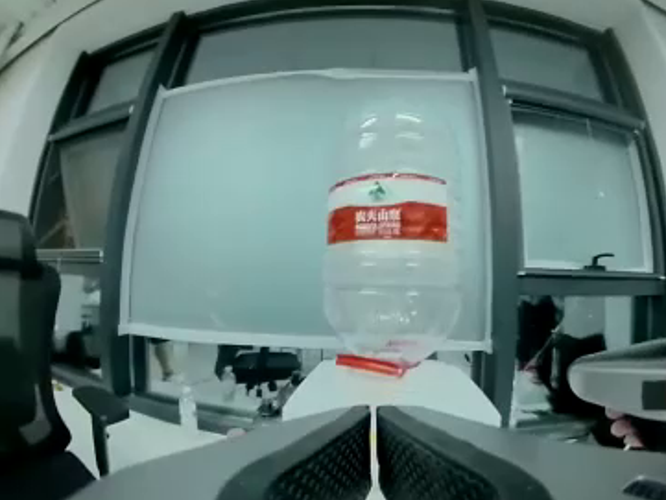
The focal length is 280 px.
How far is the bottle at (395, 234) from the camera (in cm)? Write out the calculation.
Actual size ~ 18.5 cm
Opposite edges: (327, 237), (451, 233)
Apparent size = sqrt((451 - 327)**2 + (237 - 233)**2) = 124 px
Distance = focal length * actual size / apparent size = 280 * 18.5 / 124 = 41.8 cm
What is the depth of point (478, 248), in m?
1.032
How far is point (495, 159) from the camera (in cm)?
98.4
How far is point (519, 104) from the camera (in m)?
1.017
